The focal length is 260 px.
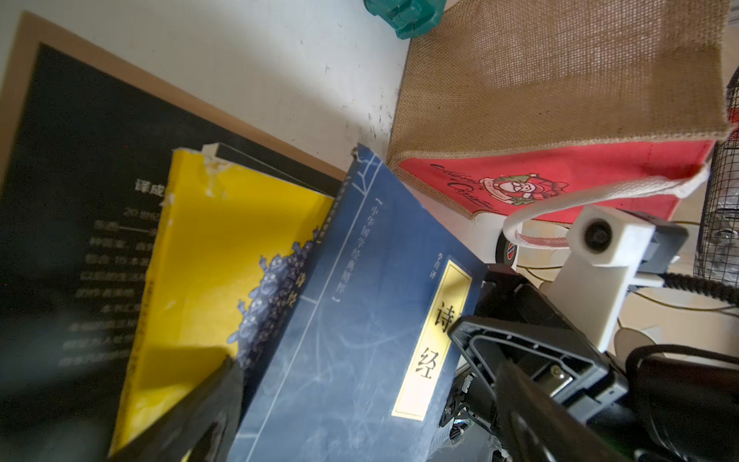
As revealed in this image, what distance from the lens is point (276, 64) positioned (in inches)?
8.10

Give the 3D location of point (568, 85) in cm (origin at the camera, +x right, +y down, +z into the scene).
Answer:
(16.9, -11.5, 21.7)

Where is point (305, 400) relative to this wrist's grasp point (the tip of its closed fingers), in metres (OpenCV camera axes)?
(-0.027, 0.019, 0.016)

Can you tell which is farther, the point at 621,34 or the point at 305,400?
the point at 621,34

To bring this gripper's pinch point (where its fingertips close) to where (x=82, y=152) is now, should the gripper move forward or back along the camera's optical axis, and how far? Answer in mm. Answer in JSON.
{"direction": "back", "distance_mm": 18}

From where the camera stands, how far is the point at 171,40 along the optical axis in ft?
0.524

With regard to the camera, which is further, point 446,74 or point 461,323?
point 446,74

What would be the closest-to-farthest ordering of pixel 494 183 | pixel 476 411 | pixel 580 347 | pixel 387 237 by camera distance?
pixel 387 237, pixel 580 347, pixel 494 183, pixel 476 411

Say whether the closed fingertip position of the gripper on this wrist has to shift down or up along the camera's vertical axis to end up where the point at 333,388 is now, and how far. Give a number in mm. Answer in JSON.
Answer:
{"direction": "down", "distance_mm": 18}

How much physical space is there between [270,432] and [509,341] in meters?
0.141

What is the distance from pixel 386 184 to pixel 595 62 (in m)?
0.221

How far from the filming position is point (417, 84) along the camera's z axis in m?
0.295

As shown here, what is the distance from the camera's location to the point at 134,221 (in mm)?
88

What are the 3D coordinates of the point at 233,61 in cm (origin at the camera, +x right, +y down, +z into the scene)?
(-9.7, -11.3, 18.5)

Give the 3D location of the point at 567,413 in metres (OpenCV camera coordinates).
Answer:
(0.053, 0.046, 0.069)

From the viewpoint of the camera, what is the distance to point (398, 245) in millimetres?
140

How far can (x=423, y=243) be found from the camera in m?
0.153

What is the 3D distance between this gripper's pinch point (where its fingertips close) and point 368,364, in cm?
4.0

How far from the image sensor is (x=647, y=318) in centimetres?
58.1

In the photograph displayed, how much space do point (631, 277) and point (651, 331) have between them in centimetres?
64.7

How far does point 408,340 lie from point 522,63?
0.259 m

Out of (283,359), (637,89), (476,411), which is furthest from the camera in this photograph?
(476,411)

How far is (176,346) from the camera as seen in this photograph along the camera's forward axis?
3.19 inches

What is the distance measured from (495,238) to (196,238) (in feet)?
1.985

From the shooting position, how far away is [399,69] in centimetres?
30.2

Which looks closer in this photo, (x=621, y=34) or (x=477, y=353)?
(x=477, y=353)

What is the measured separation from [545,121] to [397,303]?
0.190 metres
